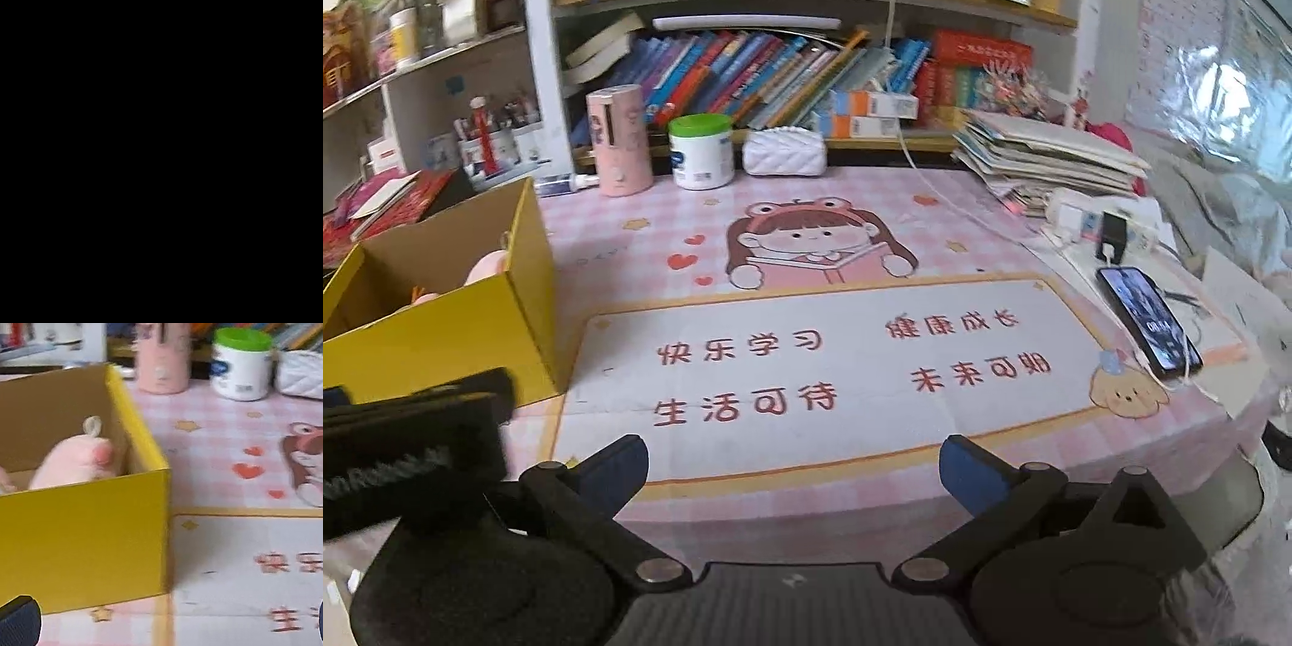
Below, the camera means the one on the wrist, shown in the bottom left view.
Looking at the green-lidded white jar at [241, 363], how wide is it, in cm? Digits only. 9.6
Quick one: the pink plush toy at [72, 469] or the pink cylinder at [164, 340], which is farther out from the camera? pink cylinder
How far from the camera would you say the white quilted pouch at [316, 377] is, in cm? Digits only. 66.0
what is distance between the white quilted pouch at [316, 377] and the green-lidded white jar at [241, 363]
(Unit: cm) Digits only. 13.4
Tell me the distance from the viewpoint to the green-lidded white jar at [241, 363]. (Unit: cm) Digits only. 62.5
